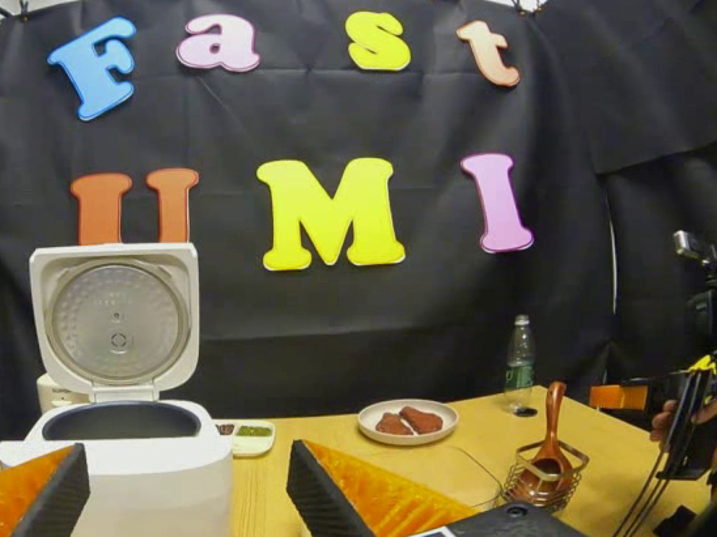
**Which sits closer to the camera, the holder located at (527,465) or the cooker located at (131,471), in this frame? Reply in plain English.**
Going with the cooker.

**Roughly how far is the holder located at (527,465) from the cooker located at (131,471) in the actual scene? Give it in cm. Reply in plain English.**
Straight line: 41.5 cm.

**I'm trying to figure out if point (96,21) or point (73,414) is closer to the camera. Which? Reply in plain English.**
Point (73,414) is closest.

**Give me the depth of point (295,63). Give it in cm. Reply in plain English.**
92.6 cm or so.

